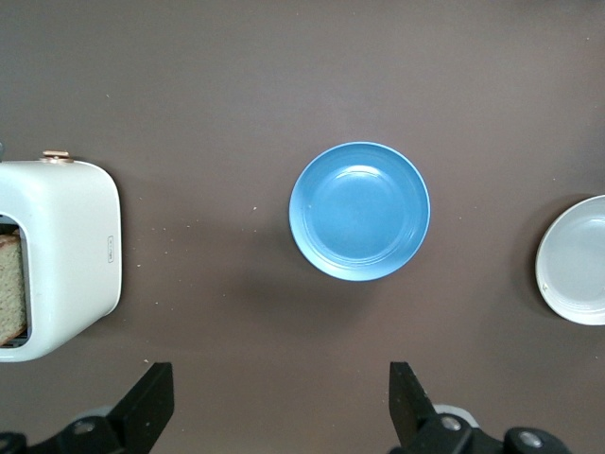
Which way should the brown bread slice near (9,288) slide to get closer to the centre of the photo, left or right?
right
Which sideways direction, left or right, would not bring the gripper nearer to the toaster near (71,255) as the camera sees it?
right
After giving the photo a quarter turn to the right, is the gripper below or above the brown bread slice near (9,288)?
below
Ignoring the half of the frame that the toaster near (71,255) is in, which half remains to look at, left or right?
right
